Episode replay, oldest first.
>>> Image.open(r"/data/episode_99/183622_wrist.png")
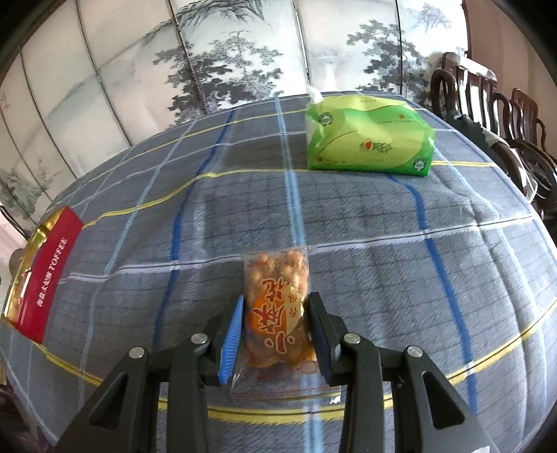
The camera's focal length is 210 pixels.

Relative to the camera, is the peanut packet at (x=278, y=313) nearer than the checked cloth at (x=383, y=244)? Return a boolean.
true
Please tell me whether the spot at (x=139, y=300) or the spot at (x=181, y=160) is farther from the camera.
The spot at (x=181, y=160) is the farther one.
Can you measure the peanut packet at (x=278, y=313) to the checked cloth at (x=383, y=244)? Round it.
That's roughly 9 centimeters.
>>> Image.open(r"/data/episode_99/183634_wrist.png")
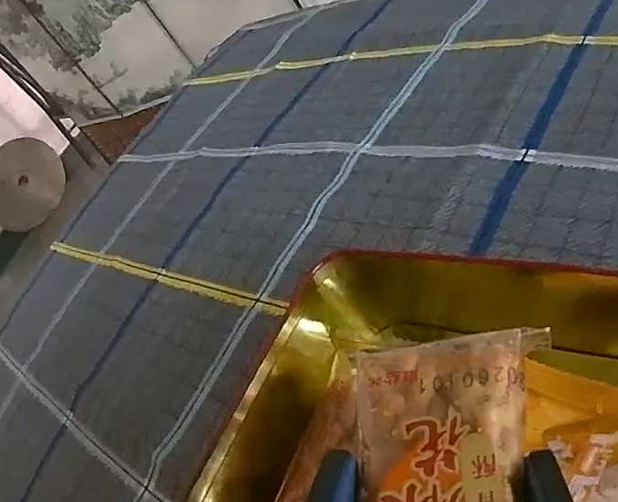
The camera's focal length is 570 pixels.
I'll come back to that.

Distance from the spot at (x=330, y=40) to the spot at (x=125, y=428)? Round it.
Close to 35 centimeters.
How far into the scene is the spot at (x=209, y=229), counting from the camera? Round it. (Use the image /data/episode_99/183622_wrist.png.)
The depth is 18 centimeters.
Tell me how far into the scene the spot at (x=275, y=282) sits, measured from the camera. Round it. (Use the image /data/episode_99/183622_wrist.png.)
It's about 12 centimeters away.
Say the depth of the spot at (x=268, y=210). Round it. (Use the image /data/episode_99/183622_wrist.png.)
About 18 centimeters.
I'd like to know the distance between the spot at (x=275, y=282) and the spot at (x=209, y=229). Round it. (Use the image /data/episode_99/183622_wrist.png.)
Around 9 centimeters, point to point.
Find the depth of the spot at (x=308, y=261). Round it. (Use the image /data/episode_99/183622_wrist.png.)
The spot at (x=308, y=261) sits about 14 centimeters away.
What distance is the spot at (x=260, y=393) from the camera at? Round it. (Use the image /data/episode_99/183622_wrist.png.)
Estimated at 9 centimeters.
